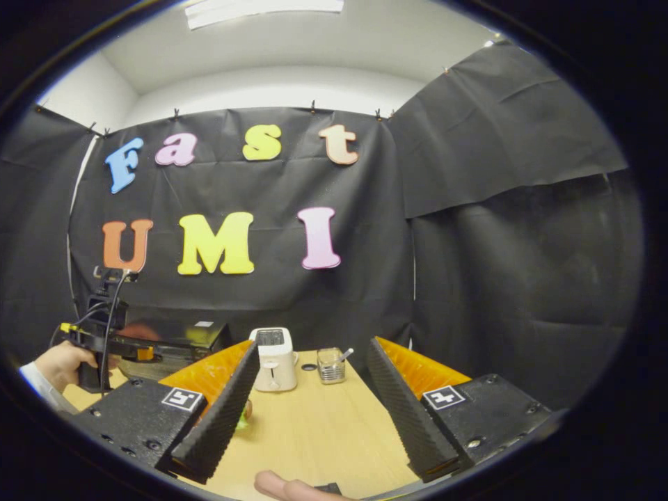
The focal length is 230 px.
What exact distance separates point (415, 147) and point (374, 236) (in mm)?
538

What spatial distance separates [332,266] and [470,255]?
57.4 centimetres

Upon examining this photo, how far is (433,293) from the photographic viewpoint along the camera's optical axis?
2.926ft

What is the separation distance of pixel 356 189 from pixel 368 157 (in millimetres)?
225

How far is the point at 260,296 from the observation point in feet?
2.966

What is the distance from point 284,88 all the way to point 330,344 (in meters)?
1.722

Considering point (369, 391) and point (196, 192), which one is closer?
point (369, 391)

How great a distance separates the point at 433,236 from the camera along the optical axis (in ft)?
2.931

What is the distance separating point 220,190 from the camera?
917mm

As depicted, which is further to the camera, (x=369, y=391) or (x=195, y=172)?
(x=195, y=172)

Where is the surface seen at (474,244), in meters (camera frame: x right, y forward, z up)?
(0.496, 0.680, 0.026)

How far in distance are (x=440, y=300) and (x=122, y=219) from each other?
5.048 feet

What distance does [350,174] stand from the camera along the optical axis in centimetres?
103.8

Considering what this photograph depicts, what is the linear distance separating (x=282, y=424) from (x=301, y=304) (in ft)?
2.038

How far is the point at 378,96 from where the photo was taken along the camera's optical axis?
1223 millimetres

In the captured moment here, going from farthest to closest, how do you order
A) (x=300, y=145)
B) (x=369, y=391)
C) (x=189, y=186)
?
(x=300, y=145), (x=189, y=186), (x=369, y=391)

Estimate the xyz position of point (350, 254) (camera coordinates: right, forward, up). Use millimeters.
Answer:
(74, 1010, -19)

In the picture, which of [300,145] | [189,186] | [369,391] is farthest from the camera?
[300,145]

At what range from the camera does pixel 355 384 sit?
558 mm

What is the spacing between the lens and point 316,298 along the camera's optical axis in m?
0.958

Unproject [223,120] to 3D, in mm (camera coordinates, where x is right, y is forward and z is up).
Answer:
(-578, 931, 825)

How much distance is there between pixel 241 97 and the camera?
99.5 centimetres
